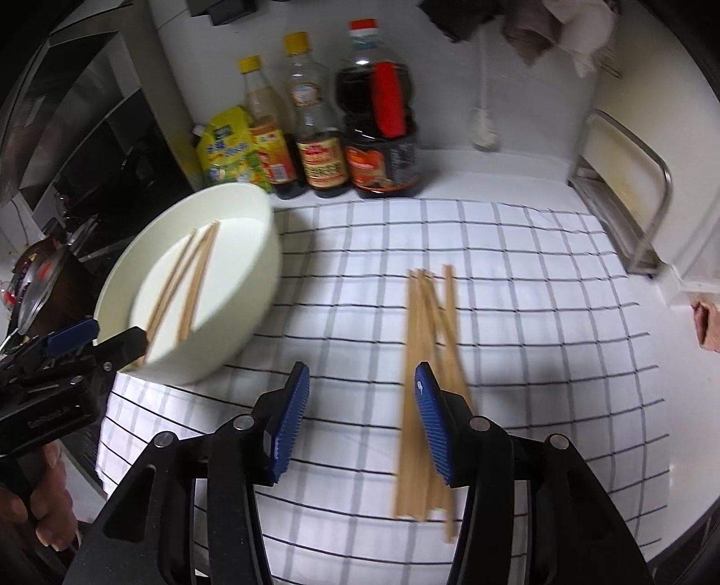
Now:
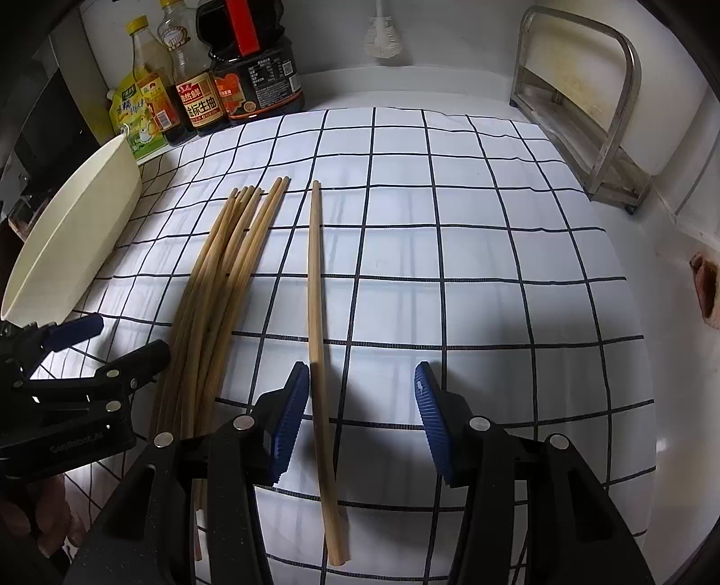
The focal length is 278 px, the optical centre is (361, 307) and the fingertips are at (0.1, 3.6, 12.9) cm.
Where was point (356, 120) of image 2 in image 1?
[485, 216]
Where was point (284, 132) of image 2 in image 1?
[429, 218]
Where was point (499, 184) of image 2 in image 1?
[580, 276]
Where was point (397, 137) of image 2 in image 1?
[515, 236]
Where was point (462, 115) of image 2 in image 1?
[549, 211]
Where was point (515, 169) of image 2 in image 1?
[587, 262]
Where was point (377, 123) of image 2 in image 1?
[502, 221]
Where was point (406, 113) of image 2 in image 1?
[515, 211]
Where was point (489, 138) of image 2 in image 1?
[570, 235]
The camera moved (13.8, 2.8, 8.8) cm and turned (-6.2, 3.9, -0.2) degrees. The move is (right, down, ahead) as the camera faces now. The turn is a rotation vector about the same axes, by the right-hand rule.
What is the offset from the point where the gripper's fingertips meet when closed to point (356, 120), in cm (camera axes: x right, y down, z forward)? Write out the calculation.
Same point in image 1: (485, 216)
Lens distortion: too large to triangulate
Estimated depth ≈ 21.5 cm
Right of the camera ≈ -0.5 cm
Down from the camera ≈ -17.3 cm
From the fingertips = (right, down, depth) − fingertips = (-0.5, -17.3, 21.5) − (0.1, 3.6, 12.9) = (-0.6, -20.9, 8.6) cm
Would closing now pinch that exact spot? no
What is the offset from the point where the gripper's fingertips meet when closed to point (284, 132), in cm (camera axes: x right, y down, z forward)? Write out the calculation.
Same point in image 1: (429, 218)
Lens distortion: too large to triangulate
Estimated depth ≈ 22.3 cm
Right of the camera ≈ -7.5 cm
Down from the camera ≈ -17.0 cm
From the fingertips = (right, down, depth) − fingertips = (-7.5, -17.0, 22.3) − (0.1, 3.6, 12.9) = (-7.6, -20.6, 9.4) cm
Would closing now pinch that exact spot? no
